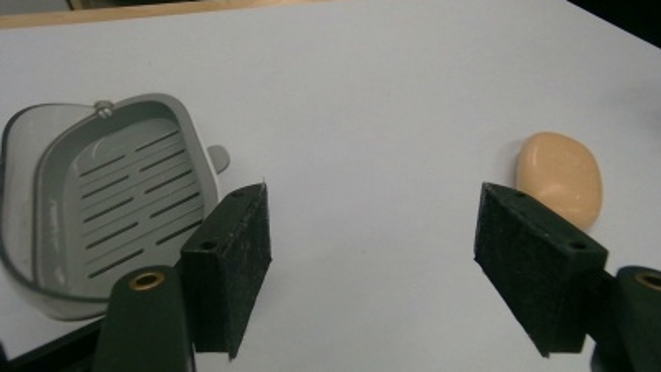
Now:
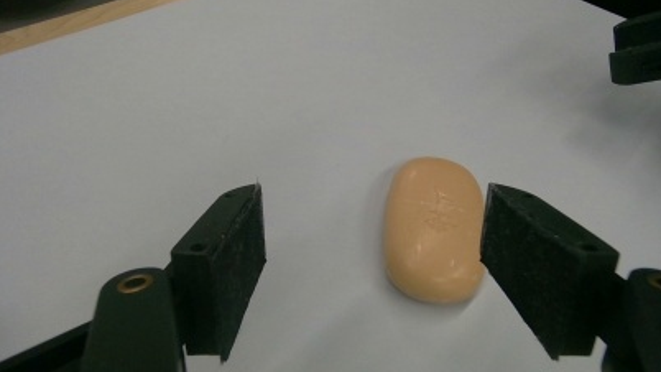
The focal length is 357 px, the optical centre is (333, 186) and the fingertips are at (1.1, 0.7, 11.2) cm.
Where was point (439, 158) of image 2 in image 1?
[561, 135]
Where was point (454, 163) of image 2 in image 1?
[573, 140]
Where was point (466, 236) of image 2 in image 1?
[588, 182]
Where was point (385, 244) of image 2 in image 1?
[519, 181]
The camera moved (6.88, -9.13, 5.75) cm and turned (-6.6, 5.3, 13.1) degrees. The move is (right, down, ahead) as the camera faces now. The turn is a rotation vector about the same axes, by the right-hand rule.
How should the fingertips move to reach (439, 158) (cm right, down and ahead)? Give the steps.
Match in image 1: (561, 135)
Lens distortion: small
Corrected for the turn = (561, 135) rotated by (6.6, -5.3, -13.1) degrees = (502, 50)
Shift in y = 50 - 158 = -108 px
Pixels from centre = 50 - 186 = -136 px
Depth = (focal length · move down - pixels from centre · move ahead) / shift = (357 · (-9.13) - (-136) · 5.75) / (-108) = (-3259.41 - (-782)) / (-108) = -2477.41 / (-108) = 22.9 cm
Right of the camera = (x - centre x) · depth / focal length = (439 - 333) · 22.9 / 357 = 6.8 cm
Down from the camera = (y - centre y) · depth / focal length = (158 - 186) · 22.9 / 357 = -1.8 cm
From the fingertips = (right, down, depth) - fingertips = (6.8, -1.8, 22.9) - (1.1, 0.7, 11.2) = (5.7, -2.5, 11.7) cm
Between the fingers? no
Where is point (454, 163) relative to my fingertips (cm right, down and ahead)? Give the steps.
Match in image 1: (573, 140)
Lens distortion: small
Corrected for the turn = (573, 140) rotated by (6.6, -5.3, -13.1) degrees = (514, 53)
Shift in y = 53 - 163 = -110 px
Pixels from centre = 53 - 186 = -133 px
Depth = (focal length · move down - pixels from centre · move ahead) / shift = (357 · (-9.13) - (-133) · 5.75) / (-110) = (-3259.41 - (-764.75)) / (-110) = -2494.66 / (-110) = 22.7 cm
Right of the camera = (x - centre x) · depth / focal length = (454 - 333) · 22.7 / 357 = 7.7 cm
Down from the camera = (y - centre y) · depth / focal length = (163 - 186) · 22.7 / 357 = -1.5 cm
From the fingertips = (right, down, depth) - fingertips = (7.7, -1.5, 22.7) - (1.1, 0.7, 11.2) = (6.6, -2.2, 11.5) cm
Between the fingers? no
